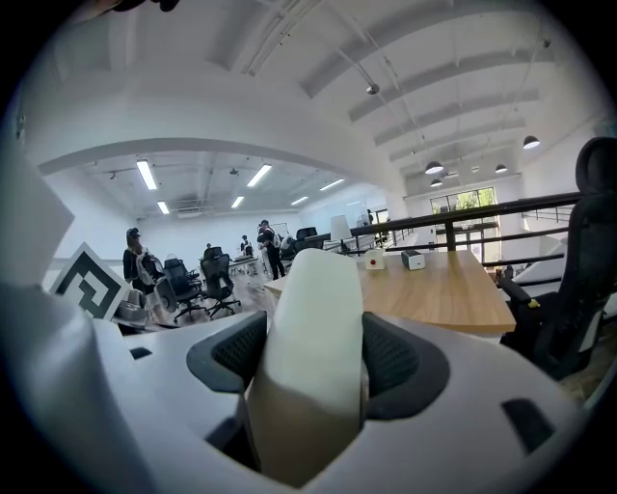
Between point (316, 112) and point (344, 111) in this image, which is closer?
point (316, 112)

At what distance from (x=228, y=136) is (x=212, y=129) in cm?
19.3

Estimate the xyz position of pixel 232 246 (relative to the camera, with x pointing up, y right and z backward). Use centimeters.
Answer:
(-8.8, -320.4, -554.6)

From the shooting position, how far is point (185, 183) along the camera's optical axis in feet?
12.072

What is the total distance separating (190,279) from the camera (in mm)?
2609

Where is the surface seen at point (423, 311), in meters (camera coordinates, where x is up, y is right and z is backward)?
(-0.196, 0.330, -0.342)

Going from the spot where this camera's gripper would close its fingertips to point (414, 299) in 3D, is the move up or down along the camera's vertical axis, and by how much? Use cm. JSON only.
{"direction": "down", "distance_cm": 13.6}

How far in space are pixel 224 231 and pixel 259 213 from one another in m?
1.690

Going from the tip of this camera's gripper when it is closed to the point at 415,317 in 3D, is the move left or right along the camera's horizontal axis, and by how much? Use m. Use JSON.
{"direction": "right", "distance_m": 0.298}

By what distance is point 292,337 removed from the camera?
74 millimetres

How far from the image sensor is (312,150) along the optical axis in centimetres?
206.7

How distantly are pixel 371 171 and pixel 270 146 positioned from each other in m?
2.825

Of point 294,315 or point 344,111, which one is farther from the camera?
point 344,111

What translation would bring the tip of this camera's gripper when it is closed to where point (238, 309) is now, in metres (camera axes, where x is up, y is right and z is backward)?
(-1.173, -1.361, -2.347)

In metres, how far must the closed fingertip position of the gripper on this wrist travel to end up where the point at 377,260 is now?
0.821

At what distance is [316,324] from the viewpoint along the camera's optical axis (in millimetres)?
80

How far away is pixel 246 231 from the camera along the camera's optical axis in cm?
591.6

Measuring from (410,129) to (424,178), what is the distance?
93.03 inches

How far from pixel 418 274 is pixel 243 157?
4667 millimetres

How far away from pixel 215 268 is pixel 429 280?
264.6 cm

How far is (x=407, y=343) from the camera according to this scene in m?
0.048

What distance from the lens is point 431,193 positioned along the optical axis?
172.97 inches

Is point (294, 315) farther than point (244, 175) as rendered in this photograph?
No

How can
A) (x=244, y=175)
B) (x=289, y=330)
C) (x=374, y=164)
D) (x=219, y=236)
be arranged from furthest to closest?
(x=219, y=236), (x=244, y=175), (x=374, y=164), (x=289, y=330)

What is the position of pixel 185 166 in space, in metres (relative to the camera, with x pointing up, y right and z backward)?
(2.090, -3.364, -2.902)

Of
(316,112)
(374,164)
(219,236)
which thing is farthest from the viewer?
(219,236)

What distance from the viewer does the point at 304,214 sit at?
6.303 meters
